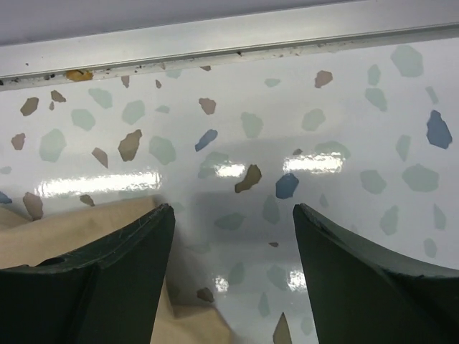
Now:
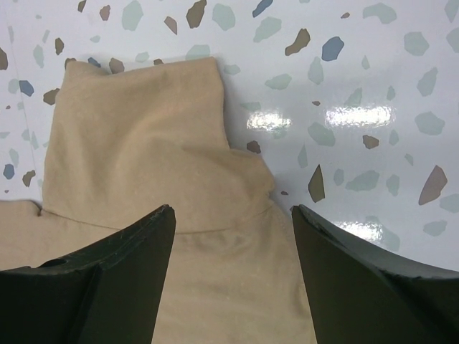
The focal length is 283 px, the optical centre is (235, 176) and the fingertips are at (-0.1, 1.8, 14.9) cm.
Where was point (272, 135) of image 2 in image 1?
[227, 281]
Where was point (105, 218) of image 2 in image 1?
out of view
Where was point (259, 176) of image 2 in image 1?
[215, 330]
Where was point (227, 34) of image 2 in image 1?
[167, 168]
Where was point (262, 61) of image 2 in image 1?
[209, 199]
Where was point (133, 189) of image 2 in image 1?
out of view
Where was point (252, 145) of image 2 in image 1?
[204, 293]
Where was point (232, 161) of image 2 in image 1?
[180, 316]
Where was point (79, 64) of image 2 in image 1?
out of view
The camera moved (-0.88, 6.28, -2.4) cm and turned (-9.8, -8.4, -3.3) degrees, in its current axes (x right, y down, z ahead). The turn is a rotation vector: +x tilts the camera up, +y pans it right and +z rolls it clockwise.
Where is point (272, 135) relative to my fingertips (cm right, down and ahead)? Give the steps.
In image 1: (227, 281)
Lens distortion: small
Corrected for the turn = (227, 281) rotated by (9.8, 8.4, 3.3) degrees = (264, 230)
Parallax in y = 230 - 135 = 95 px
Pixels from centre = 230 - 176 = 54 px
Depth = (focal length × move down - pixels from centre × move ahead) / parallax = (283 × 6.28 - 54 × (-2.4)) / 95 = (1777.24 - (-129.6)) / 95 = 1906.84 / 95 = 20.1 cm
Right of the camera = (x - centre x) × depth / focal length = (272 - 235) × 20.1 / 283 = 2.6 cm
Down from the camera = (y - centre y) × depth / focal length = (135 - 176) × 20.1 / 283 = -2.9 cm
From the fingertips = (right, down, depth) - fingertips = (2.6, -2.9, 20.1) - (-0.1, 1.8, 14.9) = (2.7, -4.7, 5.2) cm
Between the fingers? no
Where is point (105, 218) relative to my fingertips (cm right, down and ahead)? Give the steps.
In image 1: out of view, so can't triangulate
Depth ≈ 24.6 cm
Right of the camera = (x - centre x) × depth / focal length = (105 - 235) × 24.6 / 283 = -11.3 cm
Down from the camera = (y - centre y) × depth / focal length = (218 - 176) × 24.6 / 283 = 3.7 cm
From the fingertips = (right, down, depth) - fingertips = (-11.3, 3.7, 24.6) - (-0.1, 1.8, 14.9) = (-11.2, 1.9, 9.7) cm
Between the fingers? no
